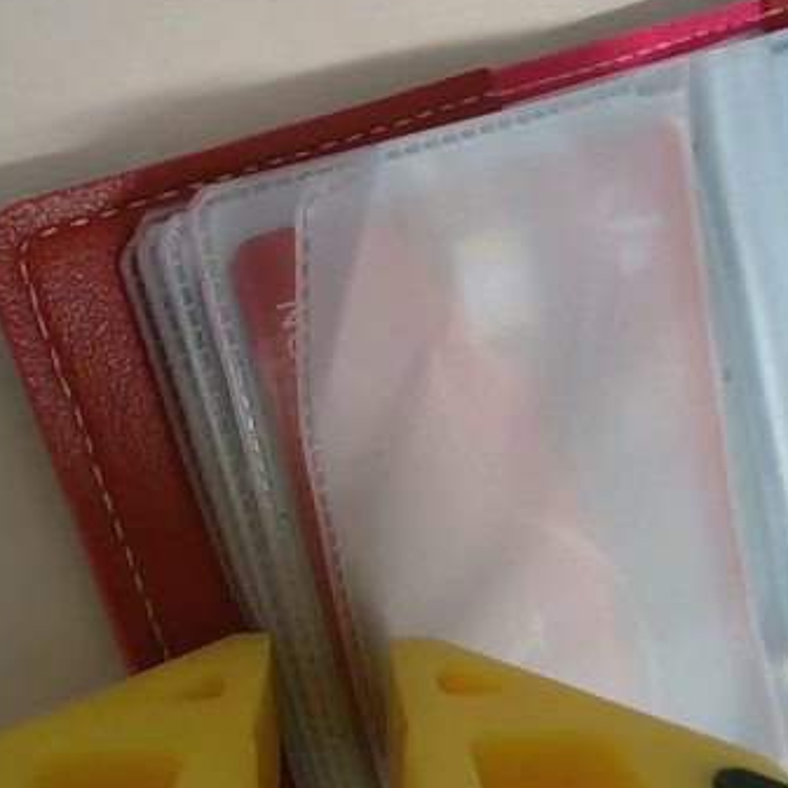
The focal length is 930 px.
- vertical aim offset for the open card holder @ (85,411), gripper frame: up 0.027 metres
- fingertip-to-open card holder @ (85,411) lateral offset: left 0.024 metres
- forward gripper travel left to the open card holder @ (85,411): 0.008 metres
